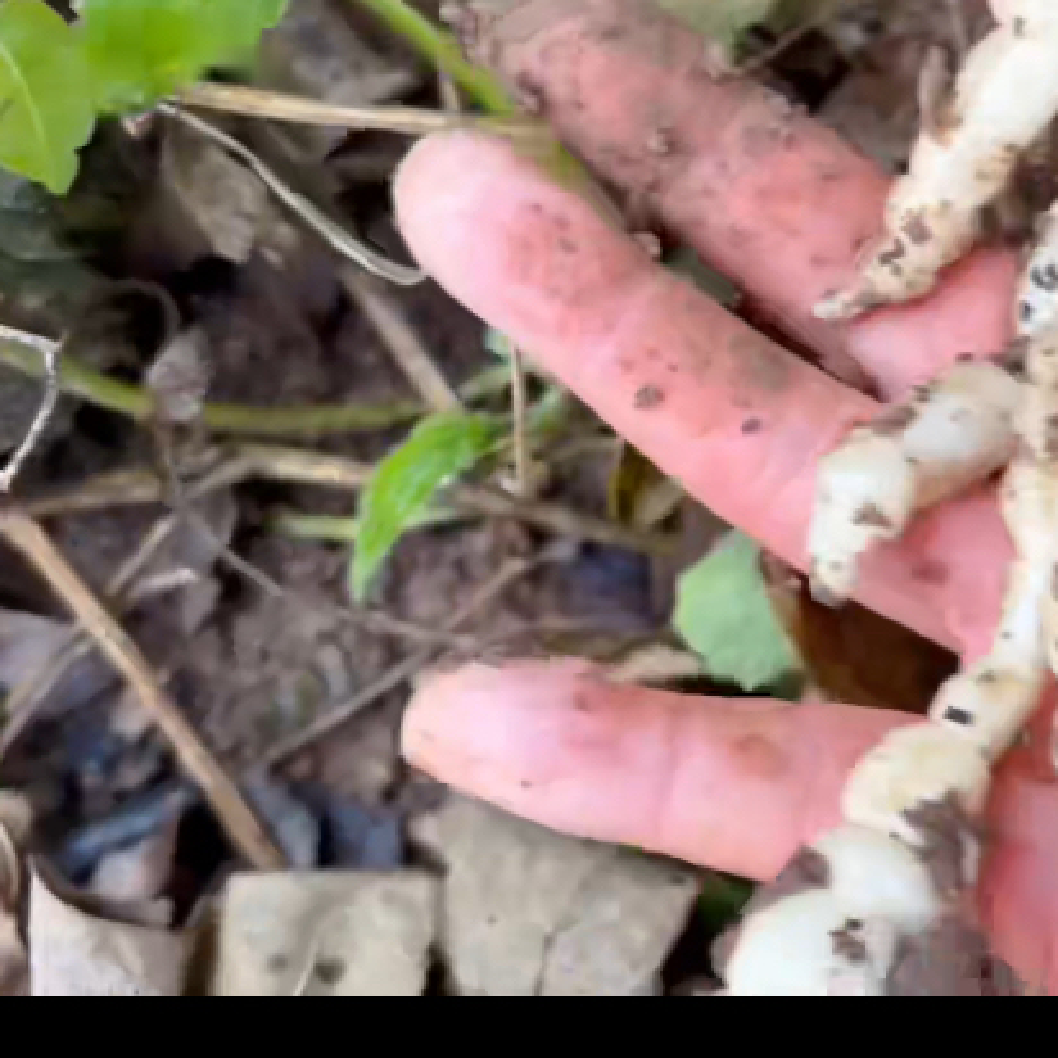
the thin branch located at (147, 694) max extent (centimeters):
4.7
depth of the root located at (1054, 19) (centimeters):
26.7
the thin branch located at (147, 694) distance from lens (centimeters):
30.6
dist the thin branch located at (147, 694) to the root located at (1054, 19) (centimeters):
12.3
